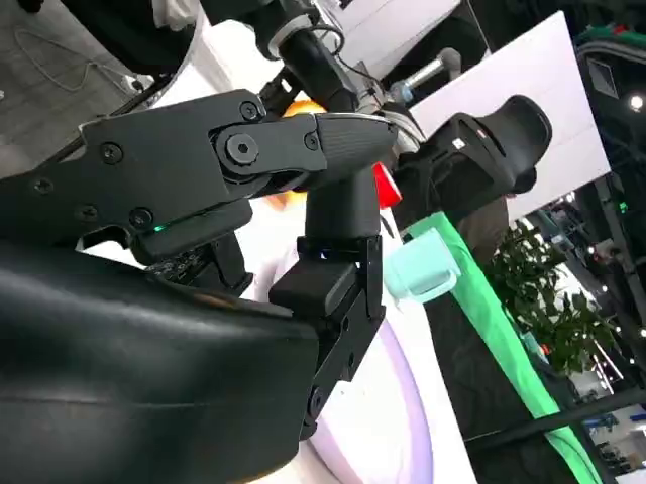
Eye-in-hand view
- i need the depth for point (412, 277)
In cm, please.
- roughly 58.3 cm
